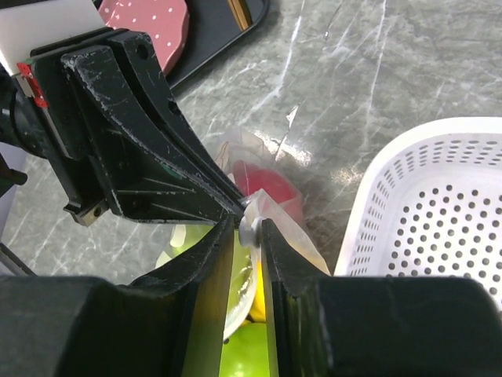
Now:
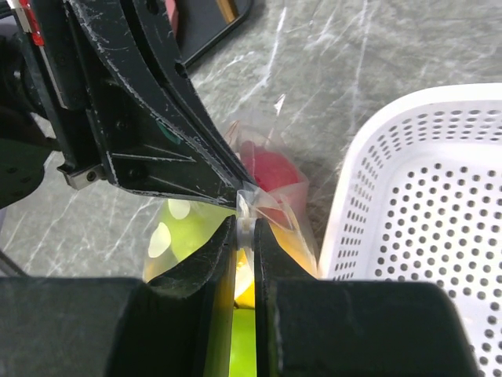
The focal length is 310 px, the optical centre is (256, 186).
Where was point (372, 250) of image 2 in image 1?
[381, 267]
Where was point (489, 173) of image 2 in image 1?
[500, 198]
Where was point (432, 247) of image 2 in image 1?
[440, 267]
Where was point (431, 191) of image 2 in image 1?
[442, 212]
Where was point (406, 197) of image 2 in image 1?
[416, 216]
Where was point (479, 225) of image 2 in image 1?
[487, 247]
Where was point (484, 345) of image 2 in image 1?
hidden
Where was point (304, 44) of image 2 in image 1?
[319, 56]
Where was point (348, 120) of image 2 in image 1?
[361, 136]
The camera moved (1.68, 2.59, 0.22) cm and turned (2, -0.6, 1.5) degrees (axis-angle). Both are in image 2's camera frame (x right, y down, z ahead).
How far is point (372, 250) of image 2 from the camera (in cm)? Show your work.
Same point in image 1: (381, 267)
Lens distortion: small
Corrected for the turn = (381, 267) rotated by (-2, 0.6, -1.5) degrees = (388, 276)
Disparity in y = 276 - 250 = 26 px
Pixels from centre = 276 - 186 = 90 px
Depth = (focal length * move down - pixels from centre * move ahead) / disparity = (310 * 2.59 - 90 * 0.22) / 26 = (802.9 - 19.8) / 26 = 783.1 / 26 = 30.1 cm
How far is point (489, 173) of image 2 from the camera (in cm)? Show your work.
Same point in image 1: (500, 198)
Lens distortion: small
Corrected for the turn = (500, 198) rotated by (-2, 0.6, -1.5) degrees = (506, 202)
Disparity in y = 202 - 173 = 29 px
Pixels from centre = 202 - 186 = 16 px
Depth = (focal length * move down - pixels from centre * move ahead) / disparity = (310 * 2.59 - 16 * 0.22) / 29 = (802.9 - 3.52) / 29 = 799.38 / 29 = 27.6 cm
